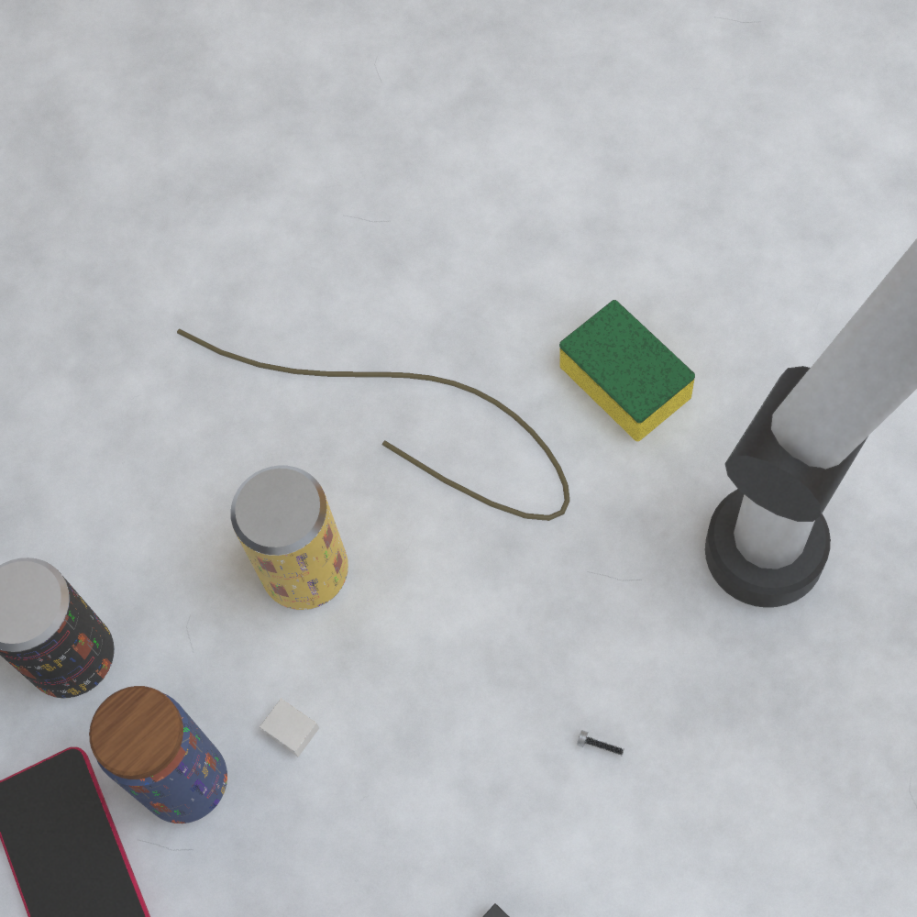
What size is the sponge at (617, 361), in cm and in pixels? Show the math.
Real span ~ 9.7 cm
Endpoints: (581, 325), (671, 414)
Span in the image = sqrt((671 - 581)**2 + (414 - 325)**2) = 127 px
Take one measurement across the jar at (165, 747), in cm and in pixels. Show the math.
Real span ~ 5.9 cm
Endpoints: (124, 789), (193, 720)
Span in the image = sqrt((193 - 124)**2 + (789 - 720)**2) = 98 px
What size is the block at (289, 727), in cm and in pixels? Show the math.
Real span ~ 3.5 cm
Endpoints: (270, 713), (309, 741)
Span in the image = sqrt((309 - 270)**2 + (741 - 713)**2) = 48 px
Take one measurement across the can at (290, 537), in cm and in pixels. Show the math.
Real span ~ 6.4 cm
Endpoints: (248, 559), (332, 517)
Span in the image = sqrt((332 - 248)**2 + (559 - 517)**2) = 94 px
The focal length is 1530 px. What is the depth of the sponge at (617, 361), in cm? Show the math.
Distance = focal length * real span / span in the image = 1530 * 9.7 / 127 = 116.9 cm
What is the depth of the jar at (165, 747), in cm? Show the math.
Distance = focal length * real span / span in the image = 1530 * 5.9 / 98 = 92.1 cm
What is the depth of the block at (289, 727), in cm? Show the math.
Distance = focal length * real span / span in the image = 1530 * 3.5 / 48 = 111.6 cm
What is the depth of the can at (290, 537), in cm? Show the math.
Distance = focal length * real span / span in the image = 1530 * 6.4 / 94 = 104.2 cm
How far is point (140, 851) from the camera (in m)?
1.067
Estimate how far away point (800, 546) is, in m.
1.061
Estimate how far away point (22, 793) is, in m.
1.080
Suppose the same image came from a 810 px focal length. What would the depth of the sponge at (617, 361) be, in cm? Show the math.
Distance = focal length * real span / span in the image = 810 * 9.7 / 127 = 61.9 cm
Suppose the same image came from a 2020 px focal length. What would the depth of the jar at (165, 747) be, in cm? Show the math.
Distance = focal length * real span / span in the image = 2020 * 5.9 / 98 = 121.6 cm
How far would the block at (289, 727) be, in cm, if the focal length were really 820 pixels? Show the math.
Distance = focal length * real span / span in the image = 820 * 3.5 / 48 = 59.8 cm
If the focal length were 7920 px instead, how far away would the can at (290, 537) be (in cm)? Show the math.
Distance = focal length * real span / span in the image = 7920 * 6.4 / 94 = 539.2 cm
